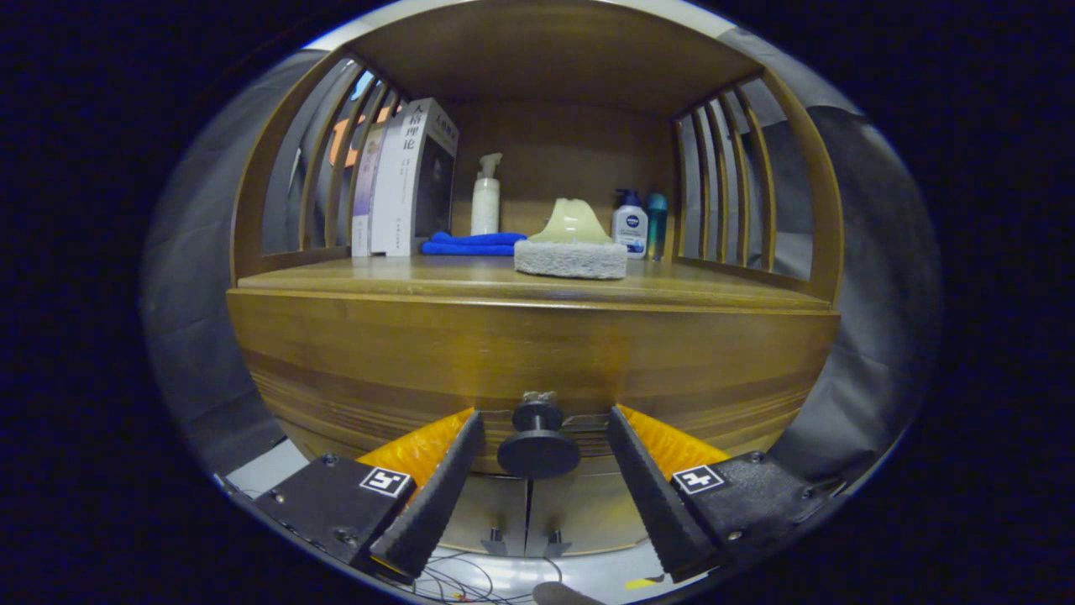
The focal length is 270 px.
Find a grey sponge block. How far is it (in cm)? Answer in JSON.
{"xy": [595, 261], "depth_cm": 15.0}
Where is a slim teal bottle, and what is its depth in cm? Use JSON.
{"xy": [655, 202], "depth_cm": 42.1}
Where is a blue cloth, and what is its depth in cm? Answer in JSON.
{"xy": [494, 244], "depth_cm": 32.4}
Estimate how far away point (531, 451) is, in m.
0.104
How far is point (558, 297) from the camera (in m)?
0.125
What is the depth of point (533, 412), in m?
0.127
